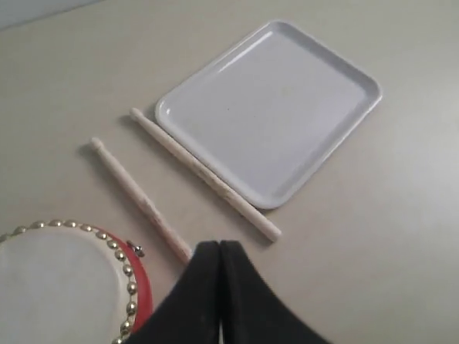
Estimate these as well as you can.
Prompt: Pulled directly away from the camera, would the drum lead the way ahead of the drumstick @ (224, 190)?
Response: No.

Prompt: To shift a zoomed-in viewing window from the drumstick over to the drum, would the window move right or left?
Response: Left.

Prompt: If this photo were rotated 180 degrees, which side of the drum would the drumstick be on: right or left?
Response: Left.

